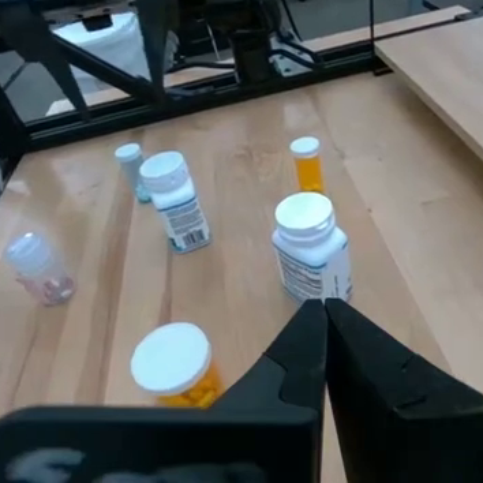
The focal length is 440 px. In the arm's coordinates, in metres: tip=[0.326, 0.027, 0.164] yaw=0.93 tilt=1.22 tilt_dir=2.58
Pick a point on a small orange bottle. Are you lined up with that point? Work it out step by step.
Small orange bottle: pixel (306, 146)
Spot straight below the gripper: below the image
Error right in the image ≈ -0.010 m
Error up in the image ≈ 0.282 m
Image right, in the arm's axes = (cos(yaw), sin(yaw)) = (cos(0.93), sin(0.93)) = (0.598, 0.802)
Image up, in the arm's axes = (-sin(yaw), cos(yaw)) = (-0.802, 0.598)
Move = error right * image right + error up * image up = -0.010 * (0.598, 0.802) + 0.282 * (-0.802, 0.598) = (-0.232, 0.161) m
New position = tip + move = (0.326, 0.027) + (-0.232, 0.161) = (0.094, 0.188) m
Distance to move = sqrt((-0.232)^2 + 0.161^2) = 0.282 m
Lined up (within 0.02 m)? 0.282 >= 0.02, so no
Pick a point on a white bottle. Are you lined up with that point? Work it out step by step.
White bottle: pixel (311, 244)
Spot straight below the gripper: below the image
Error right in the image ≈ -0.012 m
Error up in the image ≈ 0.145 m
Image right, in the arm's axes = (cos(yaw), sin(yaw)) = (cos(0.93), sin(0.93)) = (0.598, 0.802)
Image up, in the arm's axes = (-sin(yaw), cos(yaw)) = (-0.802, 0.598)
Move = error right * image right + error up * image up = -0.012 * (0.598, 0.802) + 0.145 * (-0.802, 0.598) = (-0.123, 0.077) m
New position = tip + move = (0.326, 0.027) + (-0.123, 0.077) = (0.203, 0.104) m
Distance to move = sqrt((-0.123)^2 + 0.077^2) = 0.145 m
Lined up (within 0.02 m)? 0.145 >= 0.02, so no
